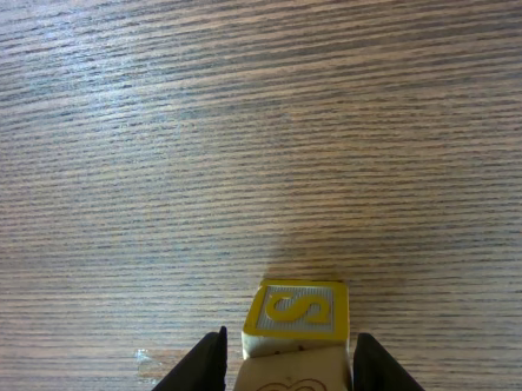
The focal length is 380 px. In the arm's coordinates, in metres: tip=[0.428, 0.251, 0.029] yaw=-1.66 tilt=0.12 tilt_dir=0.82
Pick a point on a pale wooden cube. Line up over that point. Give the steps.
Pale wooden cube: at (291, 390)
Where the gripper would land: (293, 322)
Error right in the picture ≈ 0.002 m
Error up in the picture ≈ -0.006 m
Picture right, in the arm's axes = (cos(yaw), sin(yaw)) = (cos(-1.66), sin(-1.66)) = (-0.089, -0.996)
Picture up, in the arm's axes = (-sin(yaw), cos(yaw)) = (0.996, -0.089)
Move = error right × picture right + error up × picture up = 0.002 × (-0.089, -0.996) + (-0.006) × (0.996, -0.089) = (-0.006, -0.001) m
Goal = tip + move = (0.428, 0.251) + (-0.006, -0.001) = (0.422, 0.250) m
Distance to move = √((-0.006)² + (-0.001)²) = 0.006 m
Lined up before moving (within 0.02 m)? 0.006 < 0.02, so yes
